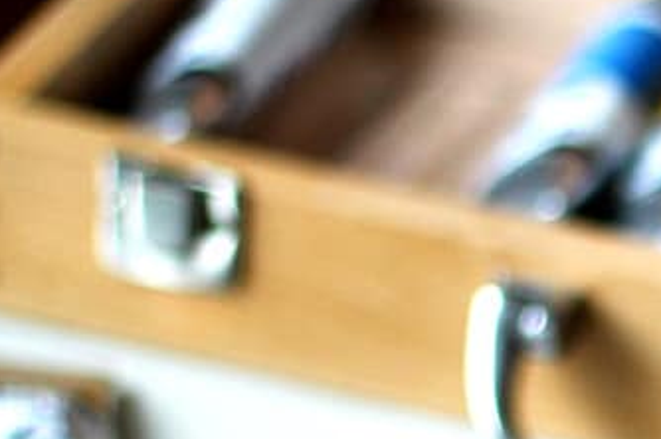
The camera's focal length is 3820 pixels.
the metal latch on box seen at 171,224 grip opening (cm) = 3.3
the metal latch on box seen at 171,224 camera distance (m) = 0.817
